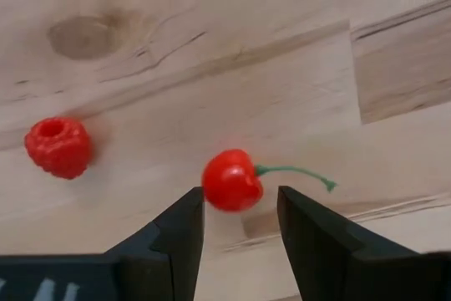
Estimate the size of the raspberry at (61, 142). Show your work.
True span ≈ 2.3 cm
Edges: (43, 169), (78, 120)
Span in the image = √((78 − 43)² + (169 − 120)²) = 60 px
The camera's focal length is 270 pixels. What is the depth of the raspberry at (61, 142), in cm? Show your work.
Distance = focal length × true span ÷ span in the image = 270 × 2.3 ÷ 60 = 10.3 cm
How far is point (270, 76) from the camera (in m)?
0.111
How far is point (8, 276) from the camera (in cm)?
3.5
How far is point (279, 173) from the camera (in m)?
0.126
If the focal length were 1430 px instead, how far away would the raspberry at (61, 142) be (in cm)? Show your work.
Distance = focal length × true span ÷ span in the image = 1430 × 2.3 ÷ 60 = 54.8 cm
